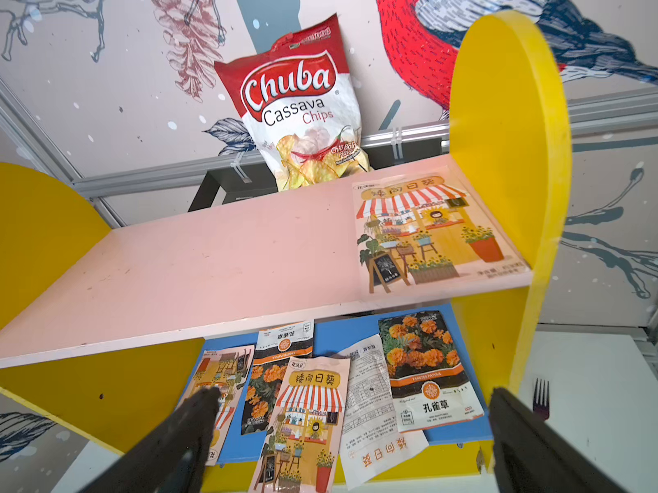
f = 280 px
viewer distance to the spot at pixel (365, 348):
46.3 centimeters
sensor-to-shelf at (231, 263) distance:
27.9 centimeters
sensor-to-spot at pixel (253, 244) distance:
29.5 centimeters
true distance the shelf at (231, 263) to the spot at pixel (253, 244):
3.0 centimeters
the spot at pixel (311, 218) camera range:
30.2 centimeters
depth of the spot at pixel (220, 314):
23.0 centimeters
